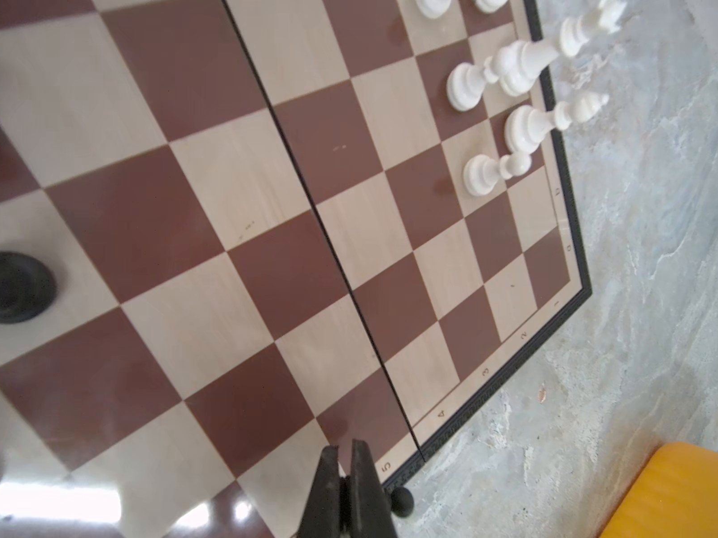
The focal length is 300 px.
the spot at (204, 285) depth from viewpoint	89 millimeters.
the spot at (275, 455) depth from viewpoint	100 millimeters.
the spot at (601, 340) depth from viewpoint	225 millimeters.
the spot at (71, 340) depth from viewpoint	75 millimeters.
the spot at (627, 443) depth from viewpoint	249 millimeters.
